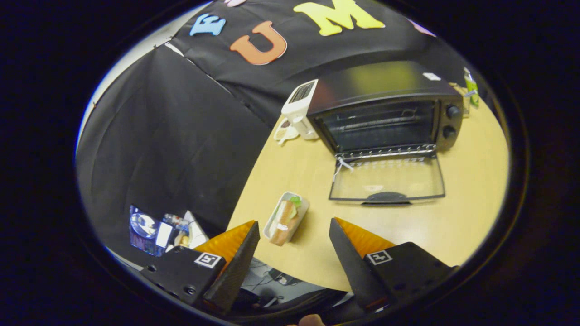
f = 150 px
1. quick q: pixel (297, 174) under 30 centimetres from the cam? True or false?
false
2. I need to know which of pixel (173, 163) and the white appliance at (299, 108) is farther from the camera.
pixel (173, 163)
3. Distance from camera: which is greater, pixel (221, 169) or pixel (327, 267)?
pixel (221, 169)
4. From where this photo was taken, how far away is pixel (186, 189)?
85.0 centimetres
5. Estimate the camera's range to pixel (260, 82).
68.2 centimetres
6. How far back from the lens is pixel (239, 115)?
88.2 centimetres
